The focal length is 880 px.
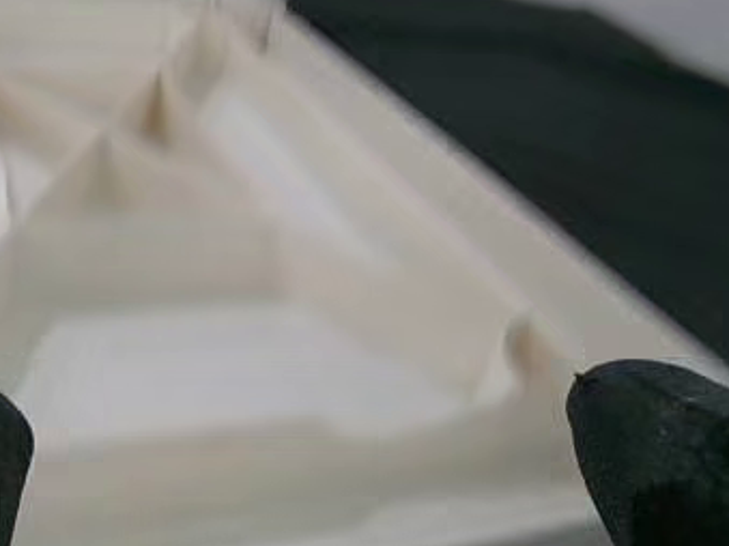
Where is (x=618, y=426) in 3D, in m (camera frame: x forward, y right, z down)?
(0.094, 0.026, 0.016)

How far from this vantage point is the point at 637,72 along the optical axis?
2.894 ft

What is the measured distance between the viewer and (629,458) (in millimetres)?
91

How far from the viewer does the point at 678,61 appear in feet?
2.977

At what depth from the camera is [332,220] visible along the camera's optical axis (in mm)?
359

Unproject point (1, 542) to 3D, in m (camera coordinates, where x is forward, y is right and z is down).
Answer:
(0.084, -0.037, 0.028)

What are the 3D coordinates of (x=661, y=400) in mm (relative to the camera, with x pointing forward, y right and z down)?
(88, 28, 13)

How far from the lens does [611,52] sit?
35.71 inches

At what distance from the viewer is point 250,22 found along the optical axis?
0.522 metres

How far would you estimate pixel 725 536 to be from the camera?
0.076m

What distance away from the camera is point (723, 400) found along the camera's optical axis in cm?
8.6

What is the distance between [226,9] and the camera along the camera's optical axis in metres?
0.525
